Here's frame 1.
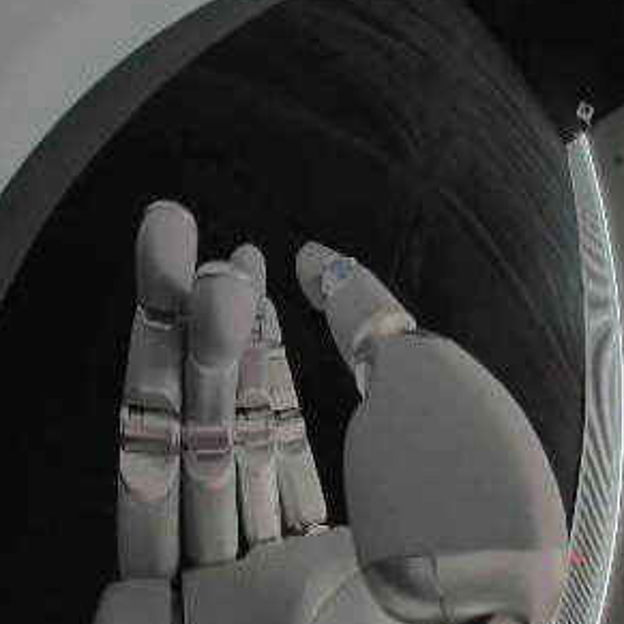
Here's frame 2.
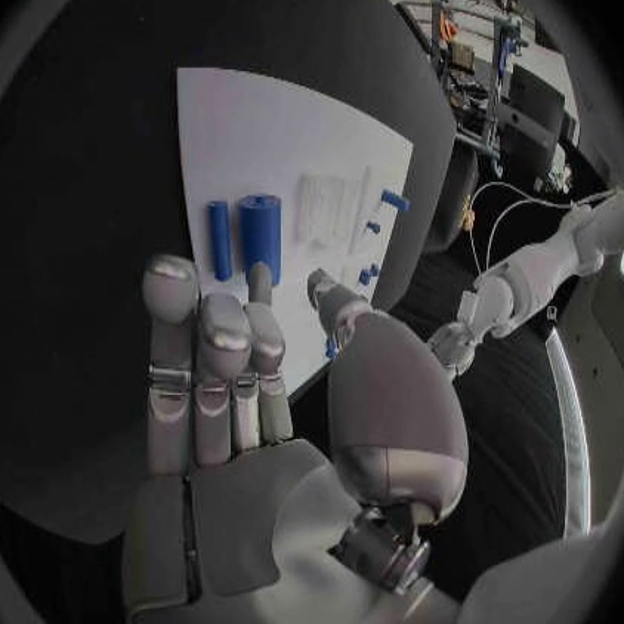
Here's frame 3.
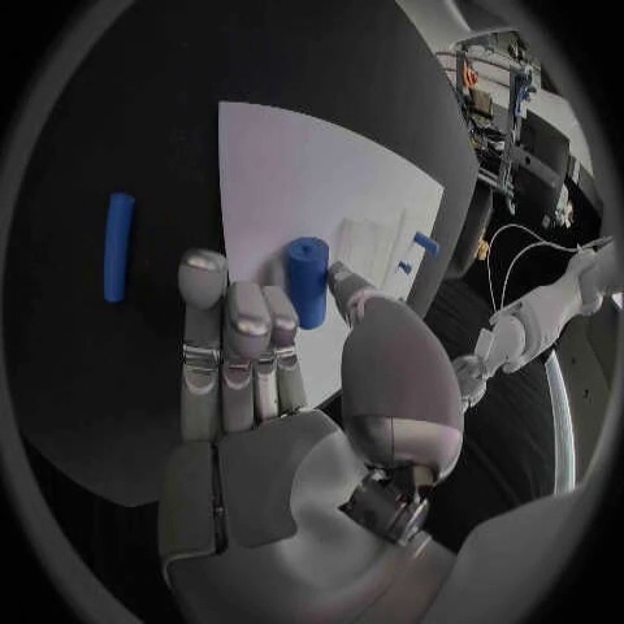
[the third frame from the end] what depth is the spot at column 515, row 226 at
43.4 inches
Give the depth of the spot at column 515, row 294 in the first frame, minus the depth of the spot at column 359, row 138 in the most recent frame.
33.7 inches
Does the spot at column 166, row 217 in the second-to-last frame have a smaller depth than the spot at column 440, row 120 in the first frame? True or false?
True
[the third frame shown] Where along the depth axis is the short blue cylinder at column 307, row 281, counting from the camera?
5.2 inches
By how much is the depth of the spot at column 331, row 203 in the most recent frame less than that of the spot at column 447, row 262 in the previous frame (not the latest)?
80.8 inches
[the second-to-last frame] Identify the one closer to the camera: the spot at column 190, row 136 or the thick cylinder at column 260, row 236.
The spot at column 190, row 136
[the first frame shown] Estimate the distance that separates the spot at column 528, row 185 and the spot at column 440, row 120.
28.0 inches
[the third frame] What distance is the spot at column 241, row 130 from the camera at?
3.1 inches
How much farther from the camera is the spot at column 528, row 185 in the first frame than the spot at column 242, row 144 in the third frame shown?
47.2 inches
